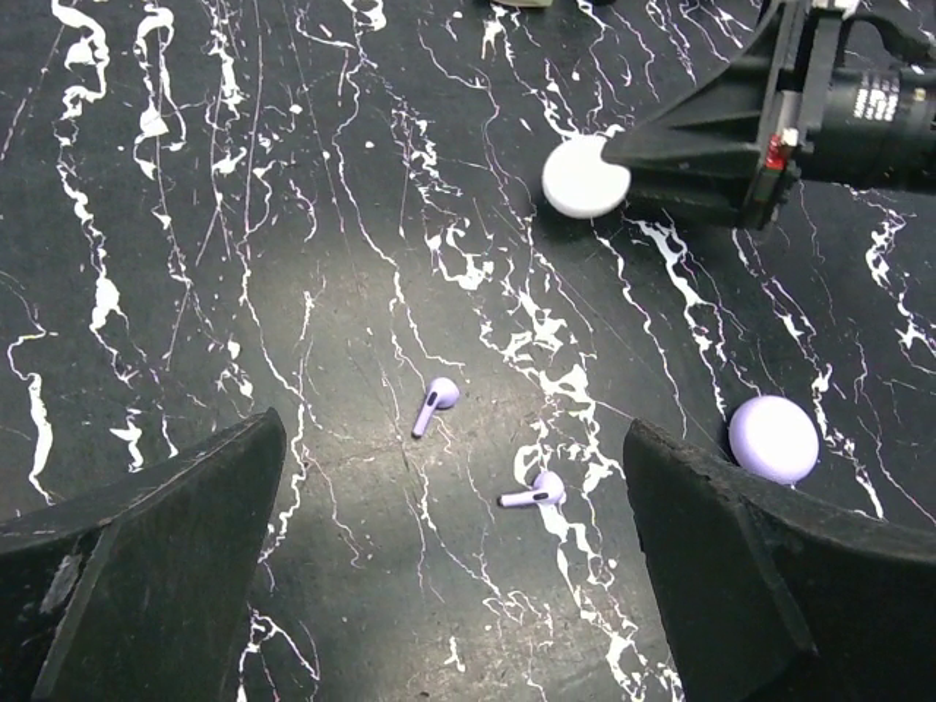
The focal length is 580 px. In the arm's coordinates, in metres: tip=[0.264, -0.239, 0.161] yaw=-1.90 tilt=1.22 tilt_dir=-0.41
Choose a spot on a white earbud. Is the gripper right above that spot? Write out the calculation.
White earbud: pixel (443, 394)
Spot straight below the gripper: (395, 488)
Offset right in the picture ≈ 0.022 m
Offset up in the picture ≈ 0.047 m
Picture right, in the arm's axes = (cos(yaw), sin(yaw)) = (cos(-1.90), sin(-1.90)) = (-0.323, -0.946)
Picture up, in the arm's axes = (-sin(yaw), cos(yaw)) = (0.946, -0.323)
Move = offset right · picture right + offset up · picture up = 0.022 · (-0.323, -0.946) + 0.047 · (0.946, -0.323) = (0.037, -0.036) m
Target = tip + move = (0.264, -0.239) + (0.037, -0.036) = (0.301, -0.275) m
Length of the move = √(0.037² + (-0.036)²) = 0.052 m
Lined up (within 0.02 m)? 0.052 ≥ 0.02, so no
